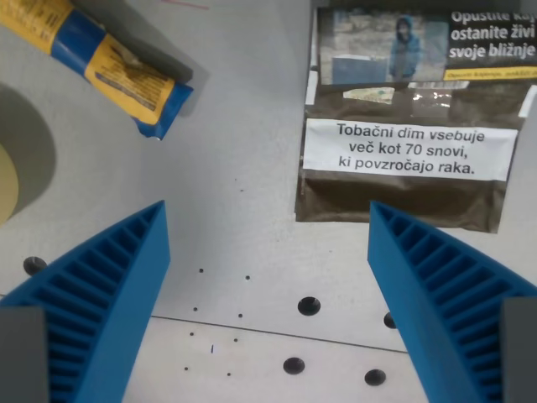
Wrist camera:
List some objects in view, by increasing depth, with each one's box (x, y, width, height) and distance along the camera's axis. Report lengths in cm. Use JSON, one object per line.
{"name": "yellow and blue tube", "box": [0, 0, 193, 139], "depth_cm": 30.2}
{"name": "yellow tape roll", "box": [0, 145, 18, 80], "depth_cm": 34.1}
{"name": "brown tobacco pouch", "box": [295, 81, 239, 152], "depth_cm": 34.4}

